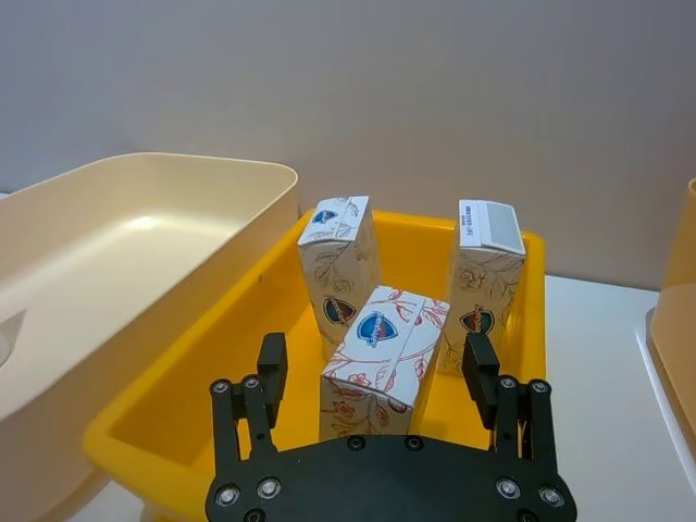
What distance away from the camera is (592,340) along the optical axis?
1.027 feet

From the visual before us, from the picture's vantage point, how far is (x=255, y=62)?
38.2cm

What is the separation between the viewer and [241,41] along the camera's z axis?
0.377 m

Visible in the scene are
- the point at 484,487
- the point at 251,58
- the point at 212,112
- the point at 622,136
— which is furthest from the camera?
the point at 212,112

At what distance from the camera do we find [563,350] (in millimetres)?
306

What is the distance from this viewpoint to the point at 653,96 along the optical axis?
0.292 meters

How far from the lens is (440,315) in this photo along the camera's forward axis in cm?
18.2

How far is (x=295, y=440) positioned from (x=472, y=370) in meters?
0.134

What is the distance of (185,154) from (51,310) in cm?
20.0

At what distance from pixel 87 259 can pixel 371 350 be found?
0.393m

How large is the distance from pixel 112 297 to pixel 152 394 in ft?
0.735

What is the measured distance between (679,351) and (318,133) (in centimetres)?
31.9

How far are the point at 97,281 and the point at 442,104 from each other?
1.157 feet

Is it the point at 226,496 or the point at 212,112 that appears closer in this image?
the point at 226,496

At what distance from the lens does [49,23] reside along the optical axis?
1.448 feet

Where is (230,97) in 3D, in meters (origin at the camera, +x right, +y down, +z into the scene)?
(-0.116, -0.158, 0.410)

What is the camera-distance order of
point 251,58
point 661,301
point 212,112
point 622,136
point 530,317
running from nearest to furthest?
point 530,317 < point 661,301 < point 622,136 < point 251,58 < point 212,112

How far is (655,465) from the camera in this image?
229 millimetres

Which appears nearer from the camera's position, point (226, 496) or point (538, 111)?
point (226, 496)

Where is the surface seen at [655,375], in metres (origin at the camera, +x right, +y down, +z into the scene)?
(0.202, 0.076, 0.280)

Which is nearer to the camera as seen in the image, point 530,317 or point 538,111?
point 530,317

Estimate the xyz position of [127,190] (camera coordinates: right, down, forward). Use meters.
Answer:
(-0.253, -0.080, 0.483)

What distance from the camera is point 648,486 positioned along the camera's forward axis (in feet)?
0.724
